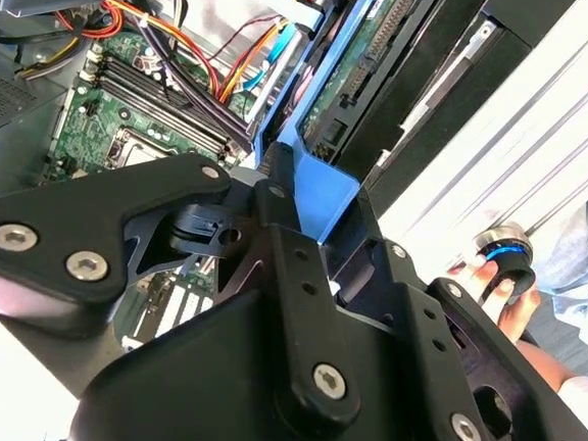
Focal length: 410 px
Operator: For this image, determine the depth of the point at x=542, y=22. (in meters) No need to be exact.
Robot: That's 0.20 m.
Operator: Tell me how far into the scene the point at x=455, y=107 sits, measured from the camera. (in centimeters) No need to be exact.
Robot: I'd estimate 22 cm.
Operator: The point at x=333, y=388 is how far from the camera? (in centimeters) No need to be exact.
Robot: Estimated at 7 cm.
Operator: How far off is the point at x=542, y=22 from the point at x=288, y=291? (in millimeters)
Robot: It comes to 205 mm.
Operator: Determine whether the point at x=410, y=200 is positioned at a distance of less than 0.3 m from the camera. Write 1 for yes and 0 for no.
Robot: 0
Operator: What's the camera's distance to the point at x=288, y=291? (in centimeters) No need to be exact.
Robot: It's about 8 cm away.
